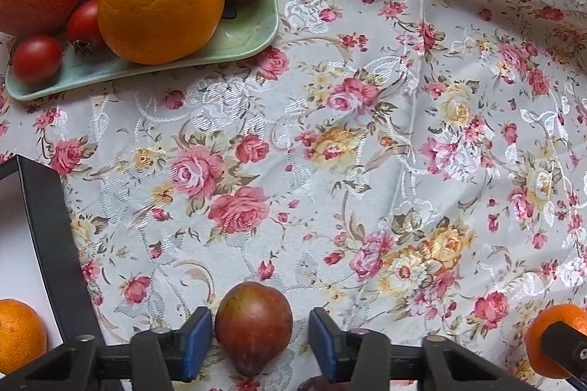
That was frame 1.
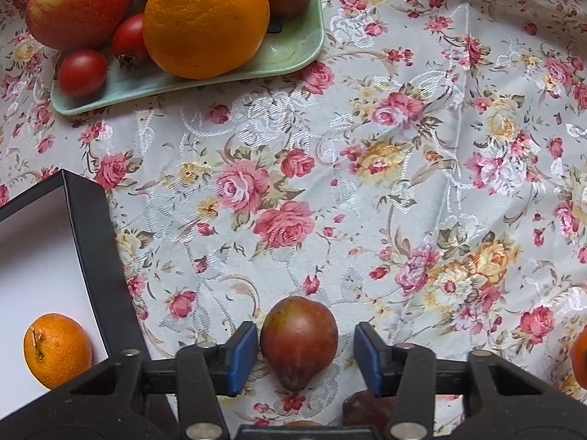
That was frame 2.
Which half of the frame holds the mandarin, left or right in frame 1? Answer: Left
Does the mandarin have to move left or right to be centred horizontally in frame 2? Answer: Right
